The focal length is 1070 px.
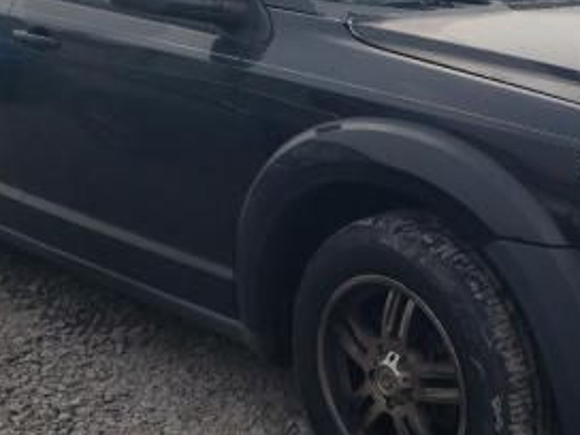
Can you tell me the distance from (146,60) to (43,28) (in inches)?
21.7

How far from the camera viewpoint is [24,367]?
3.69m

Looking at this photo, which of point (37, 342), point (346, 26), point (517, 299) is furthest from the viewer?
point (37, 342)

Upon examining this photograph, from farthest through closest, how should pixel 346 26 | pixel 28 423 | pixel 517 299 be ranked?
pixel 28 423 > pixel 346 26 > pixel 517 299

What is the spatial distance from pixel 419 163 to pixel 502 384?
1.71ft

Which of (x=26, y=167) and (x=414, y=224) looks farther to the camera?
(x=26, y=167)

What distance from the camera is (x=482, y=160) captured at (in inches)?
90.7

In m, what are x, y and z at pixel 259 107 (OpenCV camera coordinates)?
(-0.08, -0.29, 2.82)

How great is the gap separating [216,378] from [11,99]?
117cm

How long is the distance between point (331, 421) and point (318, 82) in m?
0.87

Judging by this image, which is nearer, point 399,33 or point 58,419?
point 399,33

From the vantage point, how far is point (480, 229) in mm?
2316

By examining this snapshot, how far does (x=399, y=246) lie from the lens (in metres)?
2.45

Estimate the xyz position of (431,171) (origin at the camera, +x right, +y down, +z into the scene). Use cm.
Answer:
(32, -10, 236)

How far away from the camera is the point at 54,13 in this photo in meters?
3.51

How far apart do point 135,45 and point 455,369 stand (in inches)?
55.1

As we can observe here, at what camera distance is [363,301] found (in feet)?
8.78

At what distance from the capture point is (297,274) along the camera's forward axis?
115 inches

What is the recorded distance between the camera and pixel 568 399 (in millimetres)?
2235

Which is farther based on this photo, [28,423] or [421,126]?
[28,423]

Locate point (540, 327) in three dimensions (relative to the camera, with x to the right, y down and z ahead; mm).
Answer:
(530, 234, 2231)

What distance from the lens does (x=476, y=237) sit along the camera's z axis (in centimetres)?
234

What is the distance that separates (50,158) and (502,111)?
70.8 inches
